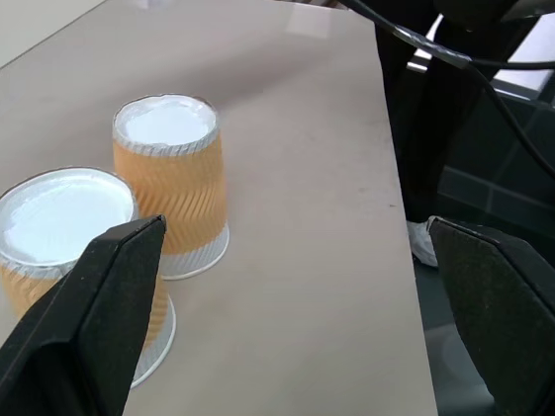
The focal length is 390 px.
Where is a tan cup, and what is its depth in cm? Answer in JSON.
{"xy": [167, 141], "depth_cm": 18.3}
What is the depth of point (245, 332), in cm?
20.4
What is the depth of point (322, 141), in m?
0.341
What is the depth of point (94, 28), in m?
0.480
